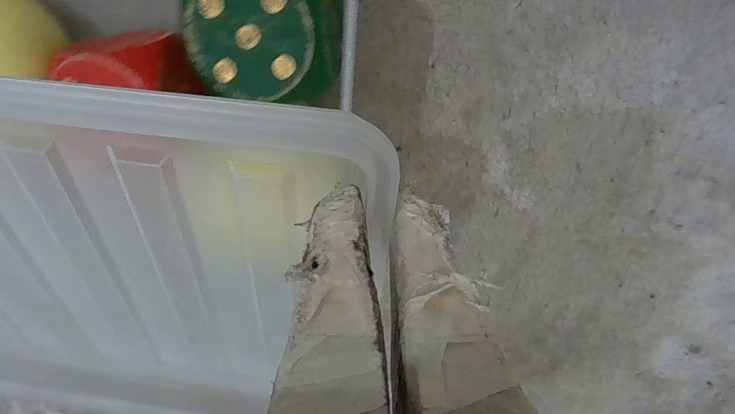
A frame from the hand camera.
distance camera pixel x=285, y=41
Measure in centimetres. Looks like 16.6 cm.
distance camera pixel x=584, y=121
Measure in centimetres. Looks like 22.2 cm.
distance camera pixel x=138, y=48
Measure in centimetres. Looks like 17.9 cm.
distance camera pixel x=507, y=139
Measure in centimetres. Looks like 22.8 cm.
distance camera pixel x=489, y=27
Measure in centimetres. Looks like 20.8 cm.
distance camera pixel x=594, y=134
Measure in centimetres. Looks like 22.4 cm.
